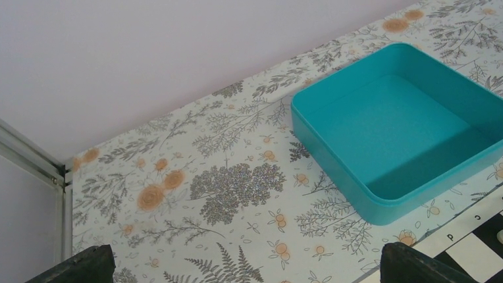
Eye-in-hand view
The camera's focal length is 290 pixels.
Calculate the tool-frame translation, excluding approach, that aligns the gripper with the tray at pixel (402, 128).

right 20.8 cm; down 5.1 cm

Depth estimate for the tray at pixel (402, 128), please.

37.2 cm

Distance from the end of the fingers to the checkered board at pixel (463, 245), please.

29.5 cm

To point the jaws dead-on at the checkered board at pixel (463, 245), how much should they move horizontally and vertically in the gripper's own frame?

right 22.0 cm; down 12.8 cm

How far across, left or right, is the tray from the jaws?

right 20.8 cm

